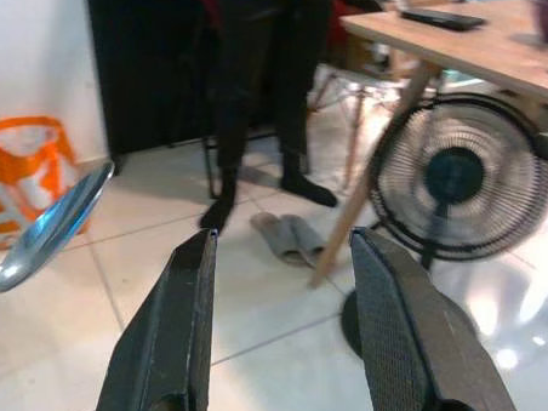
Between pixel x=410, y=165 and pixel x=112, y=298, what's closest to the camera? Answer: Pixel x=410, y=165
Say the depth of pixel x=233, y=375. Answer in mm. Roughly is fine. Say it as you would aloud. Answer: One thousand thirty-two millimetres
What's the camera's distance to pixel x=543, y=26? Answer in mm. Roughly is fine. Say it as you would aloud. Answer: Eight hundred seventy-eight millimetres
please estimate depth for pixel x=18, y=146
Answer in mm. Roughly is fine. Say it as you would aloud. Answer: One thousand three hundred fourteen millimetres
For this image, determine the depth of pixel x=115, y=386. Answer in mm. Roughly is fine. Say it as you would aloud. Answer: Sixty-nine millimetres
